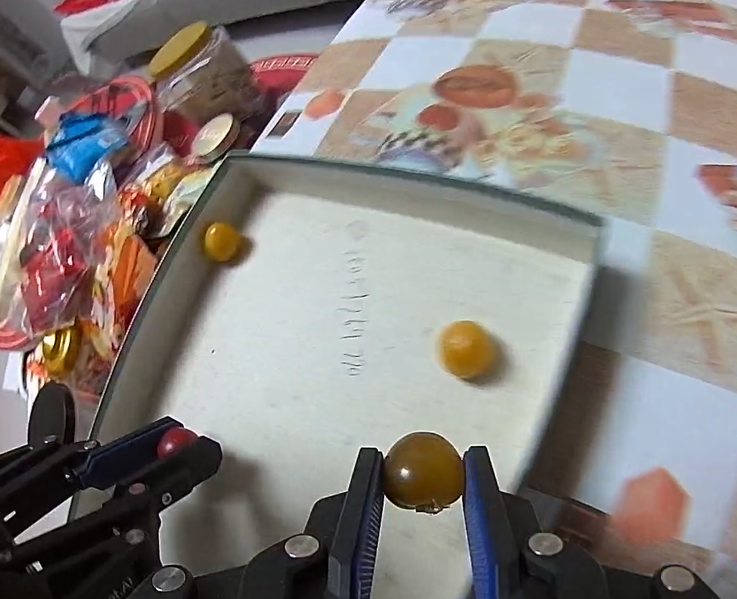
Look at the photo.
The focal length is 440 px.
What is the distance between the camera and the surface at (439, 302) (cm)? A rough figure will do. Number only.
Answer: 19
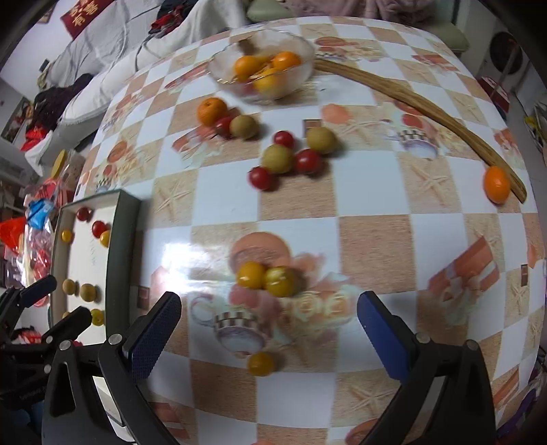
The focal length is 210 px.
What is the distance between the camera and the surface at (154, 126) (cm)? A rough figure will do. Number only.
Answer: 25
